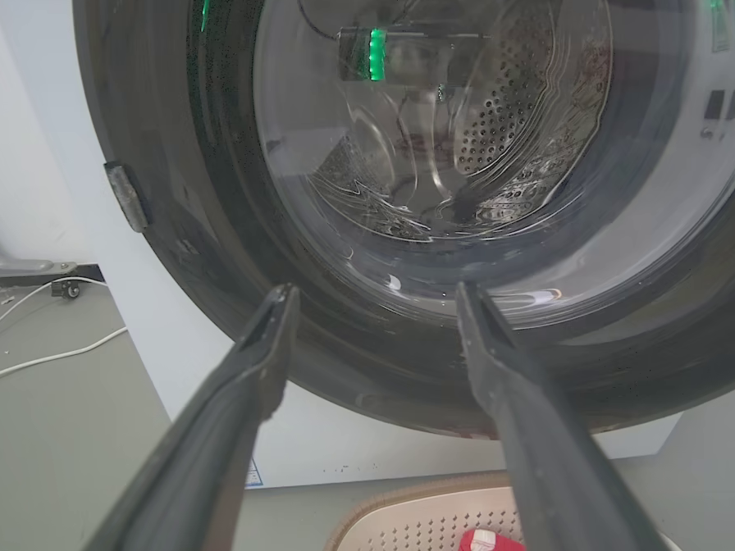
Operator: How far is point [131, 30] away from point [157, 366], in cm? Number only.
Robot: 30
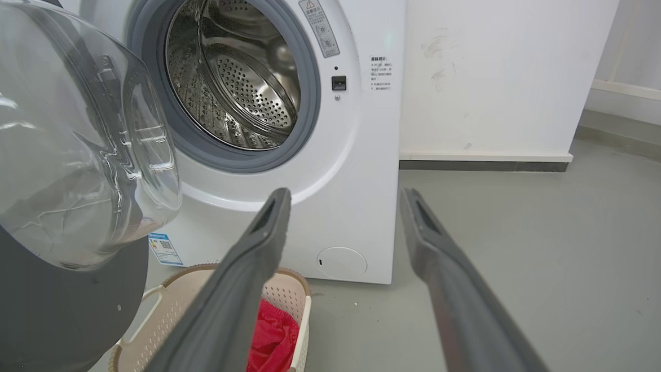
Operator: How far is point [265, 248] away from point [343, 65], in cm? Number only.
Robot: 39
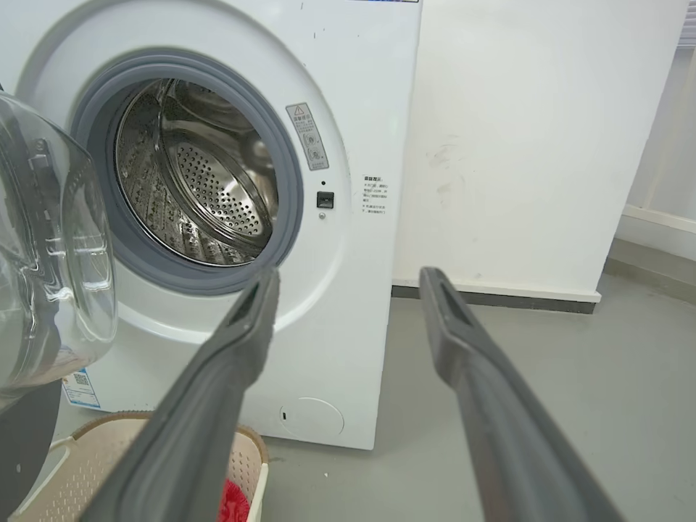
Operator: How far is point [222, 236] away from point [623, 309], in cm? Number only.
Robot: 127
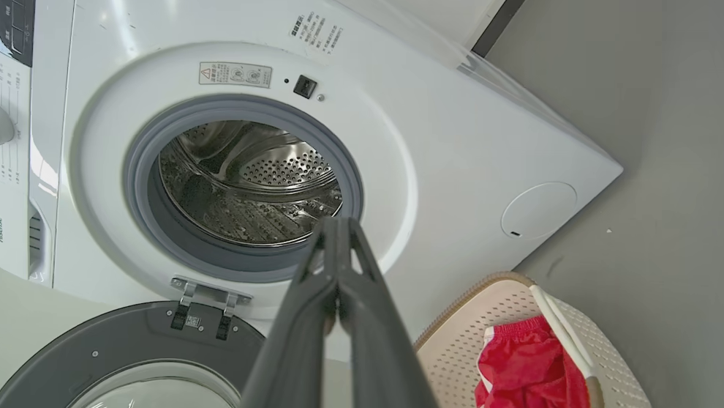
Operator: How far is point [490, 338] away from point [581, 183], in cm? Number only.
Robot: 26
